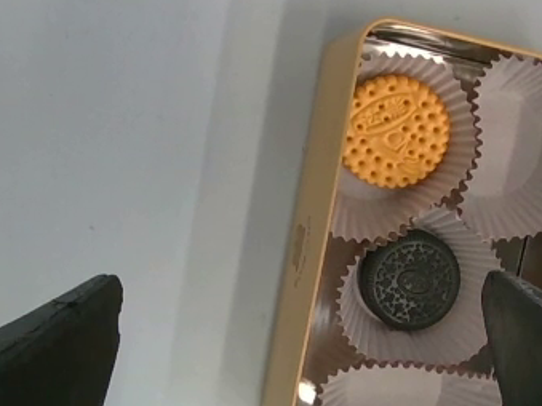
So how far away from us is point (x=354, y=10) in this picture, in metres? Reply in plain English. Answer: From where the picture was taken, point (x=354, y=10) is about 0.273 metres away.
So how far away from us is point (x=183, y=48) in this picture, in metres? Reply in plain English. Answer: From where the picture was taken, point (x=183, y=48) is about 0.264 metres away.
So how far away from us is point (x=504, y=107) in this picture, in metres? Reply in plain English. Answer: From where the picture was taken, point (x=504, y=107) is about 0.282 metres away.
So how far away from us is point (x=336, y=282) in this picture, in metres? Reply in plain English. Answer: From where the picture was taken, point (x=336, y=282) is about 0.267 metres away.
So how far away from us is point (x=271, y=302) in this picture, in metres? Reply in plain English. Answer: From where the picture was taken, point (x=271, y=302) is about 0.284 metres away.
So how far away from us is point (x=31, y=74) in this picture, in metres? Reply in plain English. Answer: From where the picture was taken, point (x=31, y=74) is about 0.255 metres away.
